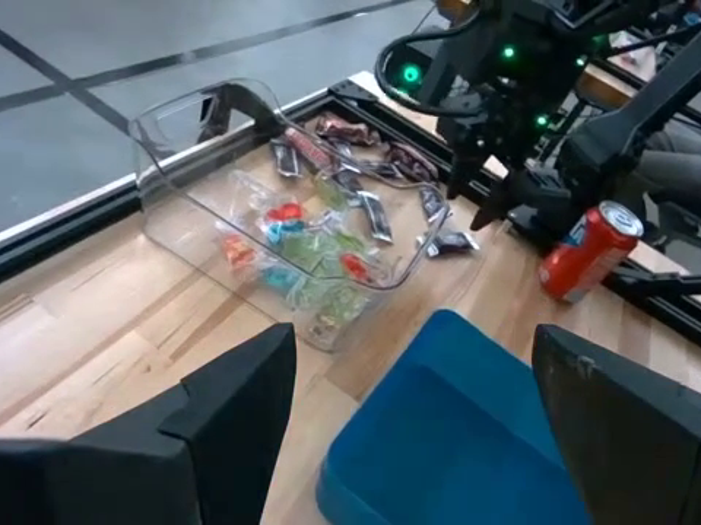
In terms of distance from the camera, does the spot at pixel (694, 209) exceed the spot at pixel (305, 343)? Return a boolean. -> true
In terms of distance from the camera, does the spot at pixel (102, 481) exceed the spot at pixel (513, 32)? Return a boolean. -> false
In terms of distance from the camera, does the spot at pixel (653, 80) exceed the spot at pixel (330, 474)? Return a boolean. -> true
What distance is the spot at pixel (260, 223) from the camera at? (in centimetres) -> Somewhere near 50 cm.
